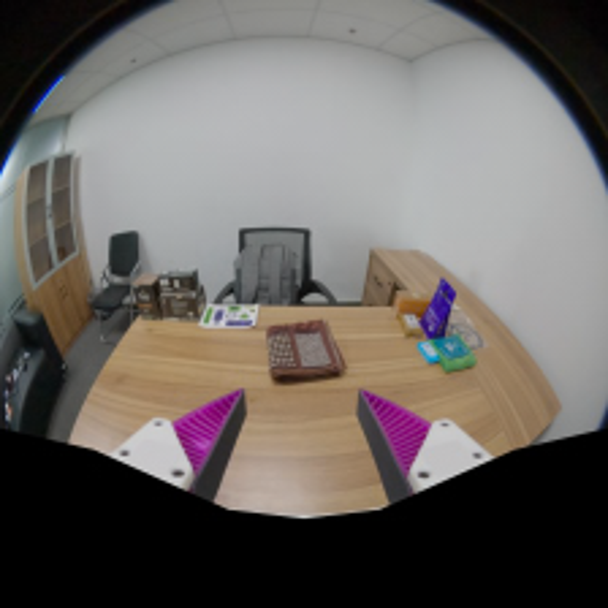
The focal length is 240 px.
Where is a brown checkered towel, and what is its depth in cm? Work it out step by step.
Location: (308, 348)
Endpoints: (270, 352), (335, 347)
Size in pixels = √((335 - 270)² + (352 - 347)²) = 65 px
Real size ≈ 17.1 cm
Depth = focal length · real size / size in pixels = 240 · 17.1 / 65 = 63.1 cm
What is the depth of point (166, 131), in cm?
124.2
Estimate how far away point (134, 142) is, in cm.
120.2
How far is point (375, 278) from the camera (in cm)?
147.3
